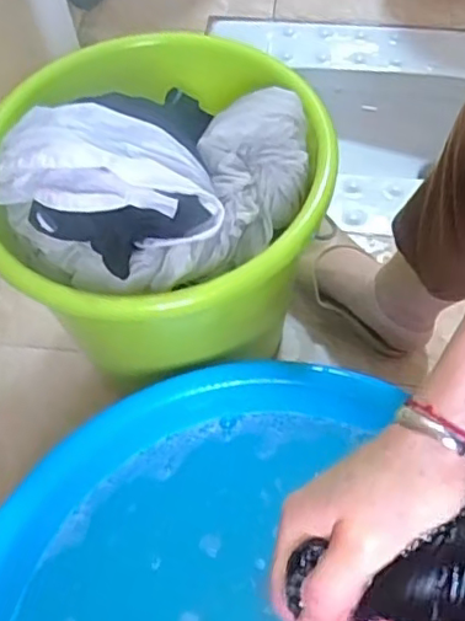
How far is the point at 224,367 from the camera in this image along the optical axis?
630mm

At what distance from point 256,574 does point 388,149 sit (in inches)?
29.97

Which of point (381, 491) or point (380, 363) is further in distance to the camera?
point (380, 363)

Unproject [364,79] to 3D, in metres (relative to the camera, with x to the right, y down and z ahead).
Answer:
(0.213, -0.373, 1.081)

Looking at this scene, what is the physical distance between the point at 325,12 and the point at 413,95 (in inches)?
8.08

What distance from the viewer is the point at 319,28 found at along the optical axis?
1.11m

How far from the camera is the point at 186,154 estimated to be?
21.02 inches

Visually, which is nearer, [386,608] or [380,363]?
[386,608]

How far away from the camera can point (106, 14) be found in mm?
1105

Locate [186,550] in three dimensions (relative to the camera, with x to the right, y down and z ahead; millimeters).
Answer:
(-39, 202, 613)

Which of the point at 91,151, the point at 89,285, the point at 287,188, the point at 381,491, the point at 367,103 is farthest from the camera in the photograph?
the point at 367,103

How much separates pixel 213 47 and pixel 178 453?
0.38 m

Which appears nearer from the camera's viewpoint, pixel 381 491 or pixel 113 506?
pixel 381 491

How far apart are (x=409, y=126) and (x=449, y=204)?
676mm

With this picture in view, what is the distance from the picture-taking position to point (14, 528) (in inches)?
23.96

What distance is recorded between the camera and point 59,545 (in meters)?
0.62

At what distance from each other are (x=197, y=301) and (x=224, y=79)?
10.50 inches

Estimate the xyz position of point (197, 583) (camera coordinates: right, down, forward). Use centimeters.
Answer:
(-2.9, 22.5, 60.2)

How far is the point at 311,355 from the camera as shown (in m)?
0.83

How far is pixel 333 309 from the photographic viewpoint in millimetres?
813

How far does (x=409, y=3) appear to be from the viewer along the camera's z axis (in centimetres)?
111.1

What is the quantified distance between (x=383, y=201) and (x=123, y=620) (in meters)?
0.61

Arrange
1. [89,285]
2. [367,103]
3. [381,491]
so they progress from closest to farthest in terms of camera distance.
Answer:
[381,491] < [89,285] < [367,103]
